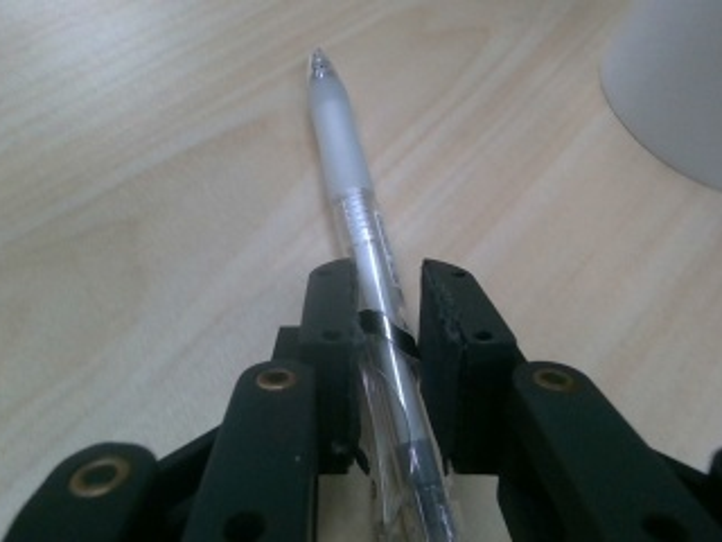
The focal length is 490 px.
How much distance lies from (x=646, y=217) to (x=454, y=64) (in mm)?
77

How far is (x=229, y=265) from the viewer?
0.394 ft

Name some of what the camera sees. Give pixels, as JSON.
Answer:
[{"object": "clear plastic pen", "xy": [359, 213]}]

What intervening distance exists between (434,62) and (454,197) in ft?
0.178

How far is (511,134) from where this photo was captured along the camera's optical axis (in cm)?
15.5

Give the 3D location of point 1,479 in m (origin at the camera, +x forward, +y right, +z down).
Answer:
(0.093, -0.071, 0.041)

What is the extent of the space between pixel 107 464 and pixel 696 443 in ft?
0.417

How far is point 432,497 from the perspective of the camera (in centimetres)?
8.4

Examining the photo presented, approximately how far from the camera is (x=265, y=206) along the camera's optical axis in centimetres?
12.9

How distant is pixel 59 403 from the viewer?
10.0 cm

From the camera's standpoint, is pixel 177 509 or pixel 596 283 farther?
pixel 596 283

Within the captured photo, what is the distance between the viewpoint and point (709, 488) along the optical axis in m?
0.059

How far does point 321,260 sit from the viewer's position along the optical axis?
119 millimetres

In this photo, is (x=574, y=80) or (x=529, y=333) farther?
(x=574, y=80)

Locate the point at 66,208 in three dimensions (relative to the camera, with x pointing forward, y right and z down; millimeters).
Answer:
(120, -74, -16)

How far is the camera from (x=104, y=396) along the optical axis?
102 millimetres
